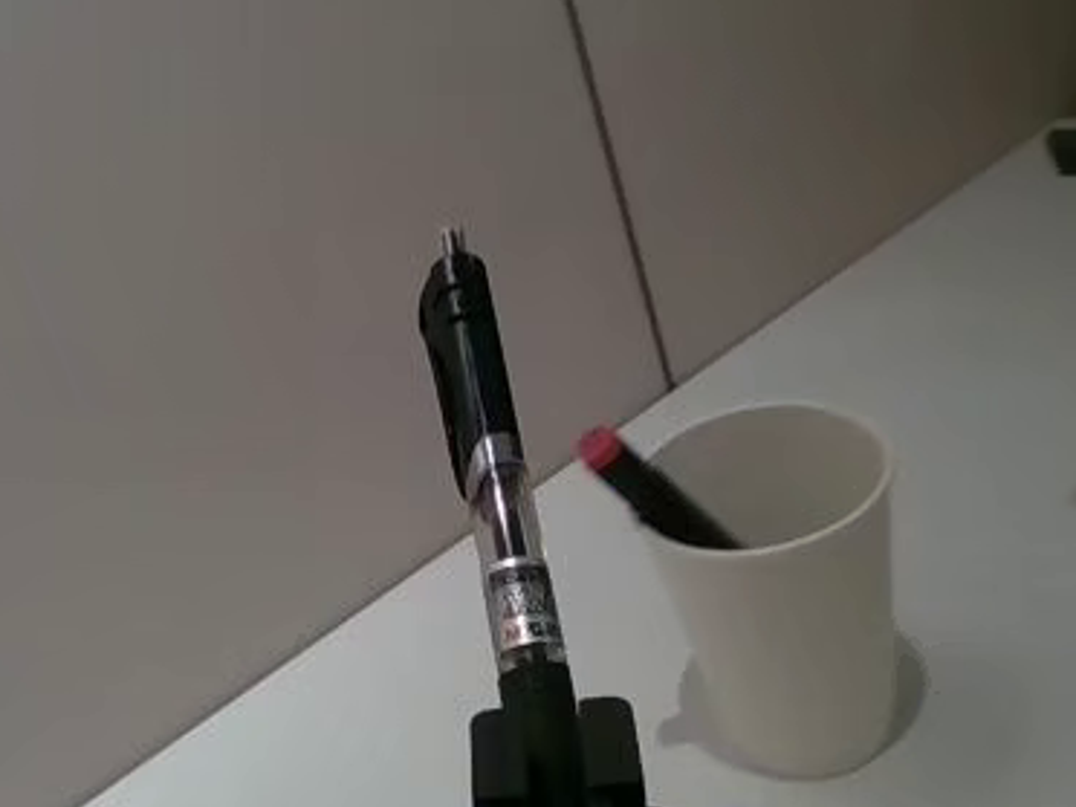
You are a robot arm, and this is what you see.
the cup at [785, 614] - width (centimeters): 6.9
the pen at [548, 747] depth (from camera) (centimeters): 16.5
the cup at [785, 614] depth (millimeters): 357
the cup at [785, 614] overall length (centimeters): 12.4
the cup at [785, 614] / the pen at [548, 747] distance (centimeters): 21.0
